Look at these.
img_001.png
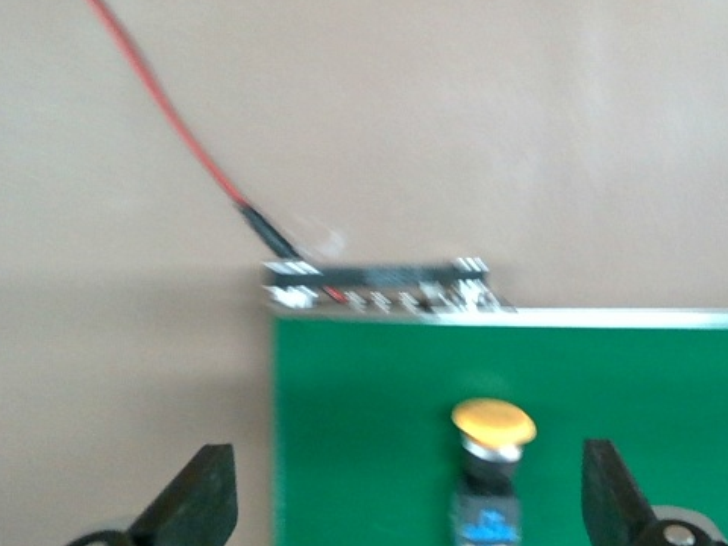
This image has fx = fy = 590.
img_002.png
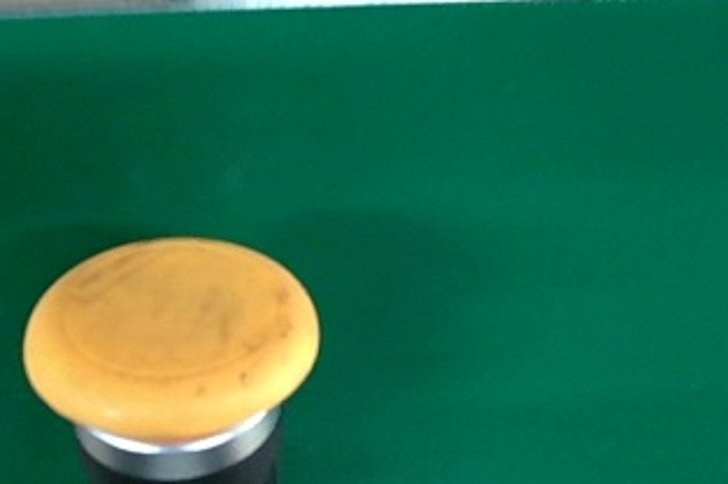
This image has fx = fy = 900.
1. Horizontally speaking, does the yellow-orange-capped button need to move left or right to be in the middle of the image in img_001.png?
left
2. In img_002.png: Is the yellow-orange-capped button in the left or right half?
left
